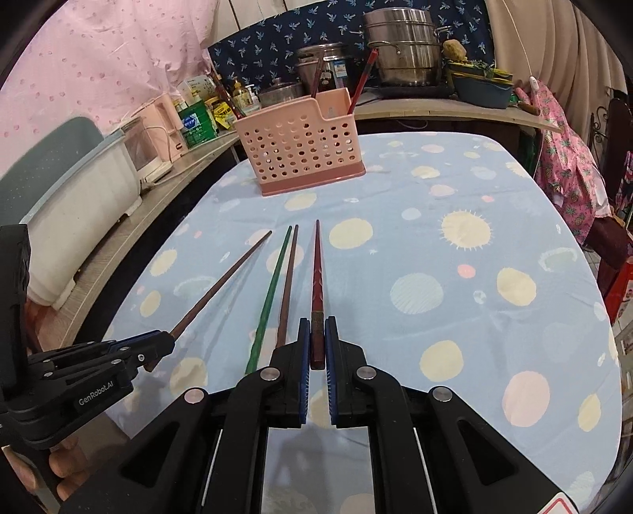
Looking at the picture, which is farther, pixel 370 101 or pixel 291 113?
pixel 370 101

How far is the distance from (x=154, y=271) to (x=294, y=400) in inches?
15.87

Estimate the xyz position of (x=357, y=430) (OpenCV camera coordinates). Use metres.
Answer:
(0.027, 0.116, 0.144)

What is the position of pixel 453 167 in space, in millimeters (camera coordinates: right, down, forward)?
(224, -164, 340)

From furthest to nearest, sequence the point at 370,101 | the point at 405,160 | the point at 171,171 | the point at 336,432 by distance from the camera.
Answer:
the point at 370,101 → the point at 171,171 → the point at 405,160 → the point at 336,432

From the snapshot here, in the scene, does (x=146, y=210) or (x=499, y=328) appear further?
(x=146, y=210)

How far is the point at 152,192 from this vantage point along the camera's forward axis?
49.0 centimetres

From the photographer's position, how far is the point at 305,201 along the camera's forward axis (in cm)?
36.1

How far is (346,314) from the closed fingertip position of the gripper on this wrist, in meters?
0.089

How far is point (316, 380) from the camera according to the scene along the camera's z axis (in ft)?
0.589

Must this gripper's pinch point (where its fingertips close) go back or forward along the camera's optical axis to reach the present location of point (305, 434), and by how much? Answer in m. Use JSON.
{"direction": "forward", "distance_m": 0.021}

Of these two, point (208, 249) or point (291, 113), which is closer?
point (291, 113)

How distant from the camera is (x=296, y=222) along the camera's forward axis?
331 mm

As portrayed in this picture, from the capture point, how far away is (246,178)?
0.499 meters

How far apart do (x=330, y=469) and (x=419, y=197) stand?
0.318 m

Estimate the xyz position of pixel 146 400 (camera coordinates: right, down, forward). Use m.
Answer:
(-0.189, 0.149, 0.190)

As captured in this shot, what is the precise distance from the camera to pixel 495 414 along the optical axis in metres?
0.116

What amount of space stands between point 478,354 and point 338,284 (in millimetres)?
147

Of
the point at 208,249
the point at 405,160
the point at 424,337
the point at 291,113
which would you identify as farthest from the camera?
the point at 405,160

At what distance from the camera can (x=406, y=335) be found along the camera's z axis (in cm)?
18.6

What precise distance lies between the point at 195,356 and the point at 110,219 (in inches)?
15.43

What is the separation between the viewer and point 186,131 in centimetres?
69.6

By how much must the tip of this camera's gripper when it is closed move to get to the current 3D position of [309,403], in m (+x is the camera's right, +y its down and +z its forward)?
(-0.007, 0.069, 0.038)

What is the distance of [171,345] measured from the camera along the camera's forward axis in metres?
0.161

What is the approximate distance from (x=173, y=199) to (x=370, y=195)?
0.445 meters

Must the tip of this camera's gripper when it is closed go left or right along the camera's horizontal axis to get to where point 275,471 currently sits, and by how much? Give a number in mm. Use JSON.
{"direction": "left", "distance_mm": 32}

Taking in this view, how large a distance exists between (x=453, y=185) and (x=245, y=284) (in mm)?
315
